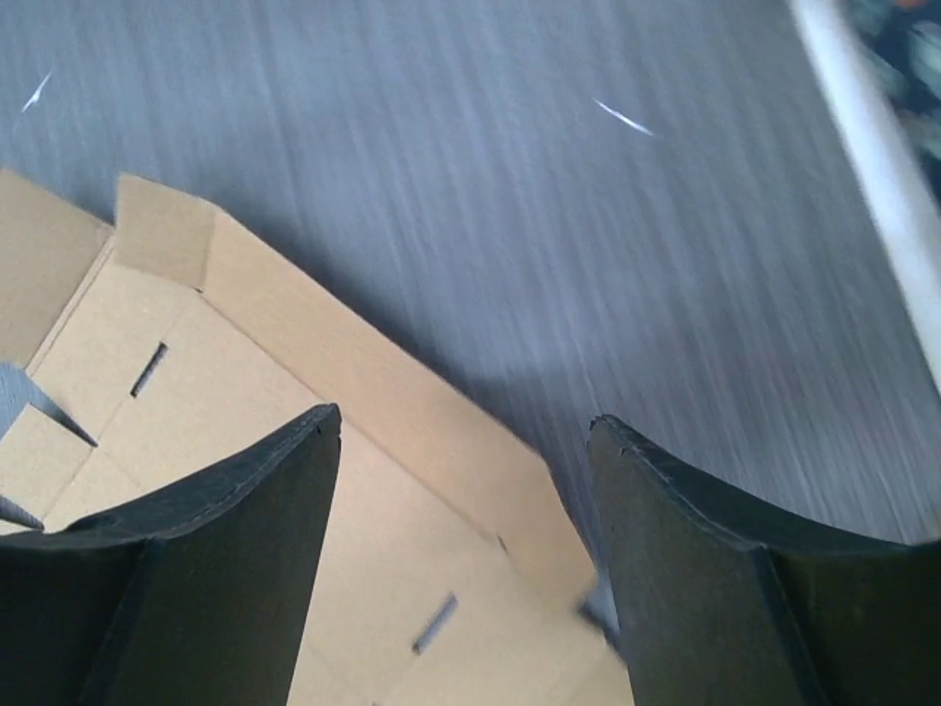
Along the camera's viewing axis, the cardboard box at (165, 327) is 27.2 centimeters out.
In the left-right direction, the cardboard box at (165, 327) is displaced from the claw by 14.4 centimeters left.
